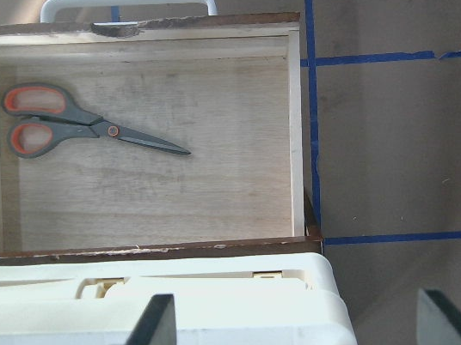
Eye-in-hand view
<question>Say how the jaws should travel, in their own frame, to arrive at the scissors at pixel <54, 119>. I need it in cm.</question>
<answer>left: 22.3 cm, up: 6.8 cm, forward: 24.3 cm</answer>
<question>pointing at the white bar handle at pixel <54, 3>: required horizontal and vertical move
I need it in cm.</question>
<answer>left: 20.6 cm, up: 17.4 cm</answer>
